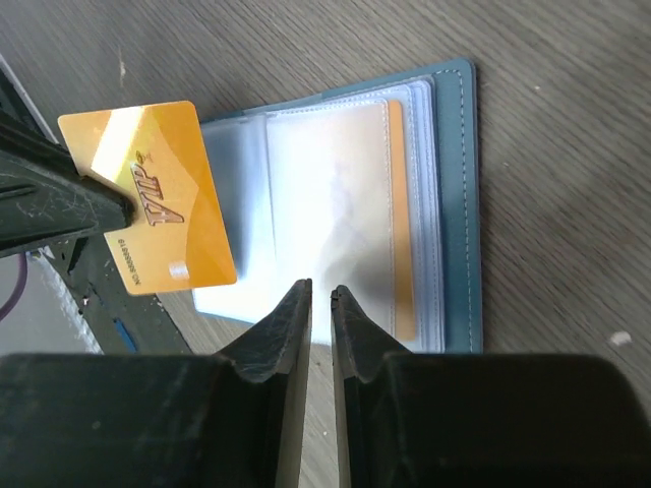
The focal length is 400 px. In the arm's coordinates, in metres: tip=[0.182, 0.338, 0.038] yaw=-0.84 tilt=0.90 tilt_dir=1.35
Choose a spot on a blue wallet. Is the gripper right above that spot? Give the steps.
Blue wallet: pixel (301, 167)
Spot straight below the gripper: (351, 279)
Error right in the image ≈ -0.017 m
Error up in the image ≈ 0.046 m
Image right, in the arm's axes = (cos(yaw), sin(yaw)) = (cos(-0.84), sin(-0.84)) = (0.667, -0.745)
Image up, in the arm's axes = (-sin(yaw), cos(yaw)) = (0.745, 0.667)
Move = error right * image right + error up * image up = -0.017 * (0.667, -0.745) + 0.046 * (0.745, 0.667) = (0.023, 0.043) m
New position = tip + move = (0.182, 0.338) + (0.023, 0.043) = (0.205, 0.381) m
Length of the move = sqrt(0.023^2 + 0.043^2) = 0.049 m
Lined up (within 0.02 m)? 0.049 >= 0.02, so no
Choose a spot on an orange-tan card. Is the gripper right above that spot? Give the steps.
Orange-tan card: pixel (145, 151)
Spot straight below the gripper: (351, 279)
Error right in the image ≈ -0.068 m
Error up in the image ≈ 0.052 m
Image right, in the arm's axes = (cos(yaw), sin(yaw)) = (cos(-0.84), sin(-0.84)) = (0.667, -0.745)
Image up, in the arm's axes = (-sin(yaw), cos(yaw)) = (0.745, 0.667)
Move = error right * image right + error up * image up = -0.068 * (0.667, -0.745) + 0.052 * (0.745, 0.667) = (-0.007, 0.085) m
New position = tip + move = (0.182, 0.338) + (-0.007, 0.085) = (0.175, 0.423) m
Length of the move = sqrt((-0.007)^2 + 0.085^2) = 0.085 m
Lined up (within 0.02 m)? 0.085 >= 0.02, so no
